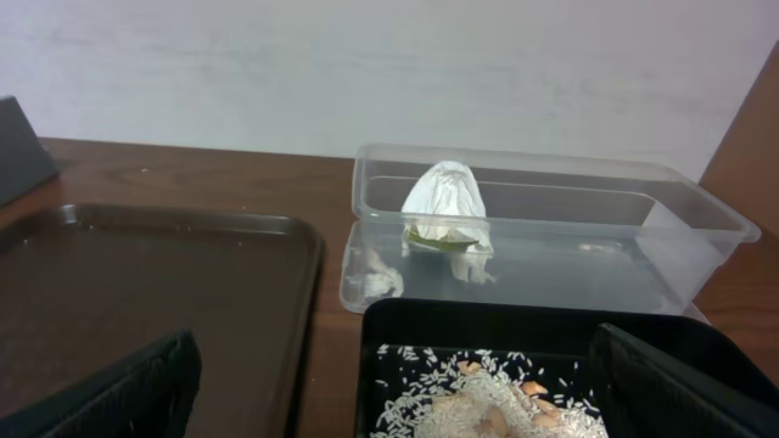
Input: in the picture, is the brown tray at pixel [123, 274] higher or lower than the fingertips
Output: The brown tray at pixel [123, 274] is higher in the picture.
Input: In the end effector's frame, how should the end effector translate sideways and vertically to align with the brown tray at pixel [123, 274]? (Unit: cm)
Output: To line the gripper up with the brown tray at pixel [123, 274] in its own frame, it should move 23.3 cm to the left and 11.8 cm down.
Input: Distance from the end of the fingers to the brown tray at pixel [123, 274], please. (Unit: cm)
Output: Around 34.2 cm to the brown tray at pixel [123, 274].
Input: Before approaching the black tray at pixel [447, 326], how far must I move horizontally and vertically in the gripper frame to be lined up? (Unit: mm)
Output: To center the black tray at pixel [447, 326] on the tool axis, the gripper moves 46 mm to the right and 130 mm down.
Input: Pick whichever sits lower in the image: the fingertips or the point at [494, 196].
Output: The fingertips are lower in the image.
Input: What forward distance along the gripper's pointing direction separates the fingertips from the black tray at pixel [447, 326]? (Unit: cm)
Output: Still 16.8 cm.
